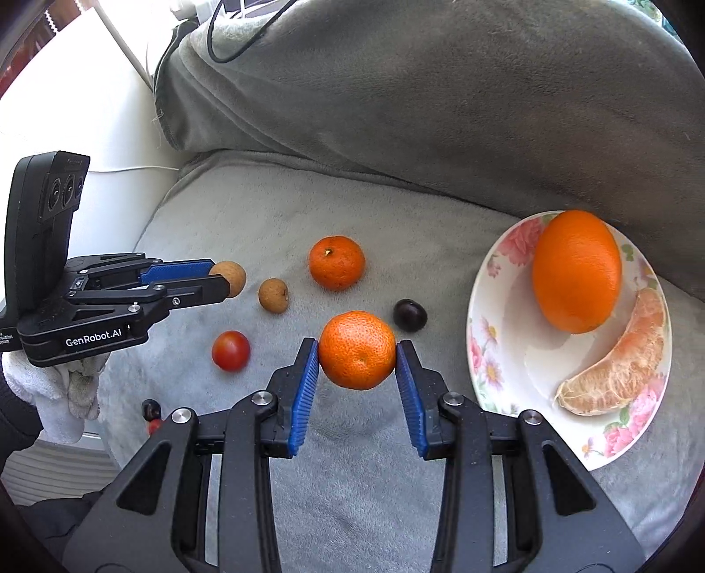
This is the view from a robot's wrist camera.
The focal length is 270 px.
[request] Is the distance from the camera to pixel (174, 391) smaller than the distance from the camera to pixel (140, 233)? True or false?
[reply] true
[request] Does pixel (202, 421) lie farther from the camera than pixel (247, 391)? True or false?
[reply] false
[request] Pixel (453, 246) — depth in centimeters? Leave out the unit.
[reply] 20
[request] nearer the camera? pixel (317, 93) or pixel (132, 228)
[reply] pixel (317, 93)
